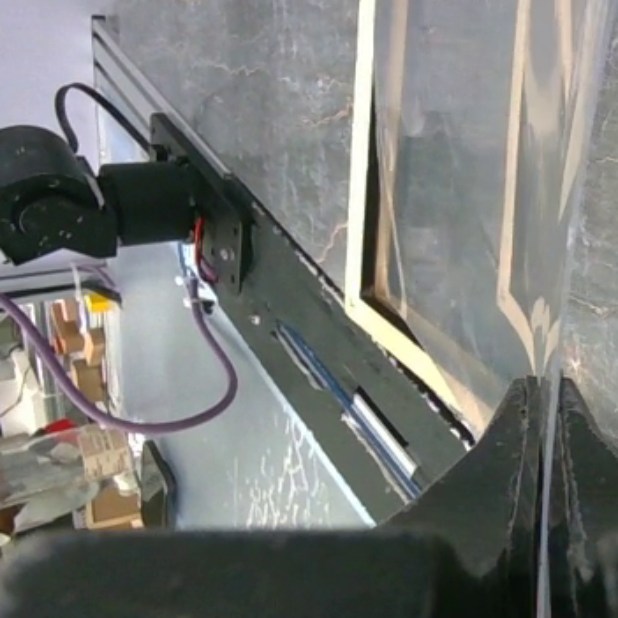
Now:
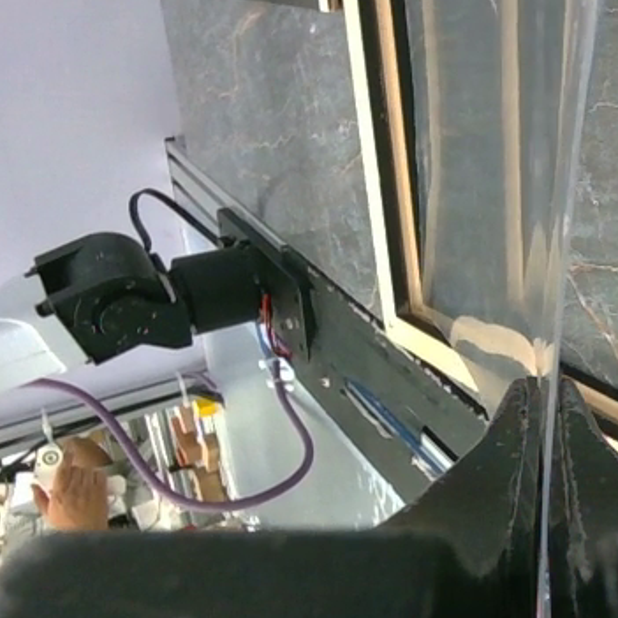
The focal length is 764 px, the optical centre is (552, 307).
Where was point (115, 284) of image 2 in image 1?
[37, 181]
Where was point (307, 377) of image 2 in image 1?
[232, 308]
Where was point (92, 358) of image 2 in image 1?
[11, 258]
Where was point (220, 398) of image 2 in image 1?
[117, 297]
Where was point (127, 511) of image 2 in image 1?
out of view
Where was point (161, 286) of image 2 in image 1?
[88, 189]
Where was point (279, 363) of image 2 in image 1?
[198, 283]
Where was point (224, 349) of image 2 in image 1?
[131, 250]
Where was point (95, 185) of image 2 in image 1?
[7, 53]
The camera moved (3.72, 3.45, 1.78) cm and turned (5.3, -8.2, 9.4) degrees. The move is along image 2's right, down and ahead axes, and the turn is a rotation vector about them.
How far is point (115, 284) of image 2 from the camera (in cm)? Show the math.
Match in image 1: (37, 181)
Lens distortion: too large to triangulate
Depth ≈ 51.9 cm
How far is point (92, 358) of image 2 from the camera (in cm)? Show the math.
Match in image 1: (11, 258)
Lens distortion: too large to triangulate
Depth ≈ 52.6 cm
